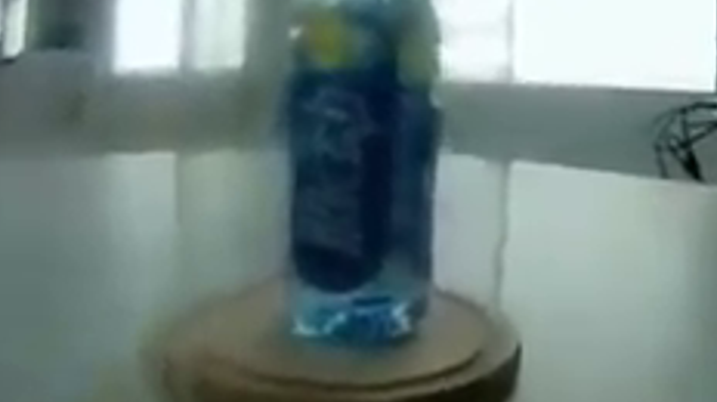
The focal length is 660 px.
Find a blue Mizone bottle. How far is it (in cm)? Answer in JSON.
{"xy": [366, 125], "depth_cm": 26.3}
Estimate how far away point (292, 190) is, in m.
0.276
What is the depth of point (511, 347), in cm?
28.0
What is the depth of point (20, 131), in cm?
132.5
